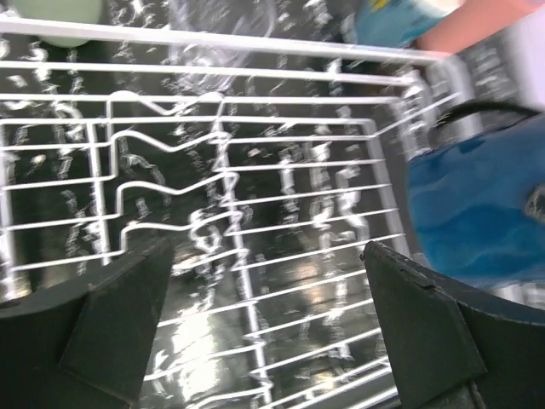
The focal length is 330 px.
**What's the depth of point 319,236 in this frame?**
356 millimeters

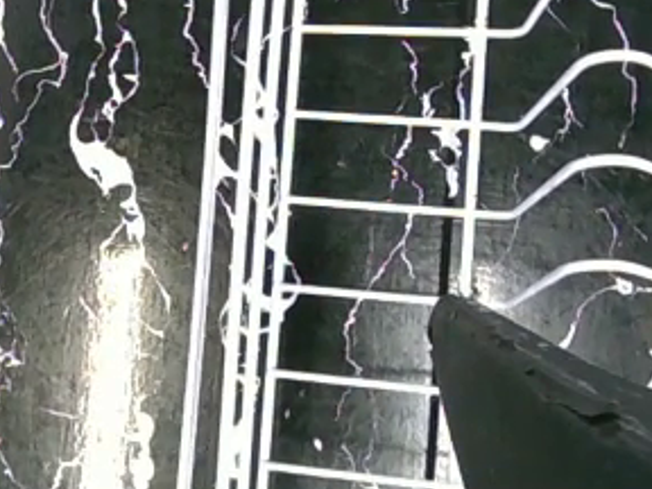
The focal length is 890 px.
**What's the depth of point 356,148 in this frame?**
325 millimeters

